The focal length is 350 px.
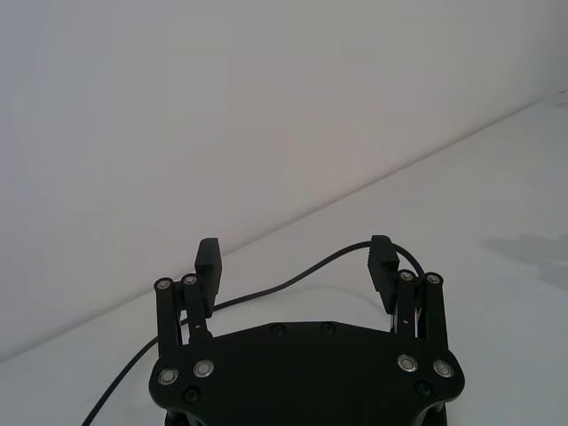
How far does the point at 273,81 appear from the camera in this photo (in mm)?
393

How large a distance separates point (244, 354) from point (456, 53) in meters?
0.56

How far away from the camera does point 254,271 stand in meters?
0.41

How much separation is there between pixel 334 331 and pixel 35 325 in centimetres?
37.1

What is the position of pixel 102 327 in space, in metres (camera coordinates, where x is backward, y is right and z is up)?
(-0.388, -0.202, -0.127)

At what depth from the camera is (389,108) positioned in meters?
0.49

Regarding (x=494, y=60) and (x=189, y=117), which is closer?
(x=189, y=117)

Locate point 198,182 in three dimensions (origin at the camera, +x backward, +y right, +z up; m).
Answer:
(-0.390, -0.095, 0.036)

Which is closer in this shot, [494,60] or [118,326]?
[118,326]

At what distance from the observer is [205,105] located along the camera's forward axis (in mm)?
367

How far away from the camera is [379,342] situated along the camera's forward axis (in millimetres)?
115

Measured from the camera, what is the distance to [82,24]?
296mm

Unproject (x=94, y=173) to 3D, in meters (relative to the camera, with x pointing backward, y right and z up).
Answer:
(-0.337, -0.183, 0.040)

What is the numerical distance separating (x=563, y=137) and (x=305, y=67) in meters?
0.42

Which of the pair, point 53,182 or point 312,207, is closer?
point 53,182

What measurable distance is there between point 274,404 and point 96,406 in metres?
0.28

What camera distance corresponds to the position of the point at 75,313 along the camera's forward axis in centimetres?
37.4

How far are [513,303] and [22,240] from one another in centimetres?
43.8

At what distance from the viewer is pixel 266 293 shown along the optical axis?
36.9cm

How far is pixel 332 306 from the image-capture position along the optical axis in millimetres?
330

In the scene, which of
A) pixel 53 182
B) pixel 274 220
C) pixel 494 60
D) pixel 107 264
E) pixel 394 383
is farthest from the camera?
pixel 494 60

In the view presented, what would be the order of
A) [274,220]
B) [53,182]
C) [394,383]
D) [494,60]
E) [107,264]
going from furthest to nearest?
[494,60], [274,220], [107,264], [53,182], [394,383]

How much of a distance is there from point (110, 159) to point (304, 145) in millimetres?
224
